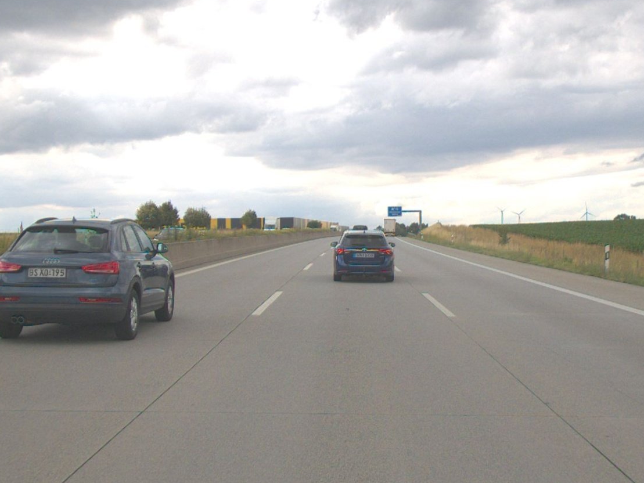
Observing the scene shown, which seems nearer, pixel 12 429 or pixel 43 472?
pixel 43 472

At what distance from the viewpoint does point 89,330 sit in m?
10.3

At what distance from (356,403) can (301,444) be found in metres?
1.68

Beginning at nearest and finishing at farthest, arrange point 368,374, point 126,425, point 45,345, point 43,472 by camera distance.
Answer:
1. point 43,472
2. point 126,425
3. point 368,374
4. point 45,345

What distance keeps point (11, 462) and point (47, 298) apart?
156 inches

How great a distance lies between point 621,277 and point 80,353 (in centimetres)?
2243

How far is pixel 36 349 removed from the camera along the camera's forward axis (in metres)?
11.7

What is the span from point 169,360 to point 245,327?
11.6ft

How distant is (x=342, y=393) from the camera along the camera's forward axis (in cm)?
877

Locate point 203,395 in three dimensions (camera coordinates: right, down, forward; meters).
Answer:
(-1.07, 1.33, 8.61)

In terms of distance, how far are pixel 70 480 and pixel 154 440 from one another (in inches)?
44.2

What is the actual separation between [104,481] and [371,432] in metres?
2.19

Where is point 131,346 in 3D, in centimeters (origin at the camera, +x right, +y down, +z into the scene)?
(-242, 127, 1208)

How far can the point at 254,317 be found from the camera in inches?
635

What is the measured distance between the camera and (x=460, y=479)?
5.81 m

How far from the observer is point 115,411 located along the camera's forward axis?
7885 millimetres

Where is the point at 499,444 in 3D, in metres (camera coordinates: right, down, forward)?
(1.26, 1.38, 6.65)

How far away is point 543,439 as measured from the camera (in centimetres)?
685

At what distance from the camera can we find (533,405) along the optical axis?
8.25 meters

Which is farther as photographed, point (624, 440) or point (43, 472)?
point (624, 440)

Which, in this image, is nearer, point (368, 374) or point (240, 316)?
point (368, 374)

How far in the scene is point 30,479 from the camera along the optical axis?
5756mm

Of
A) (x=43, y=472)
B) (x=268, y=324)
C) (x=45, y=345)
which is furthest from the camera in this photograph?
(x=268, y=324)
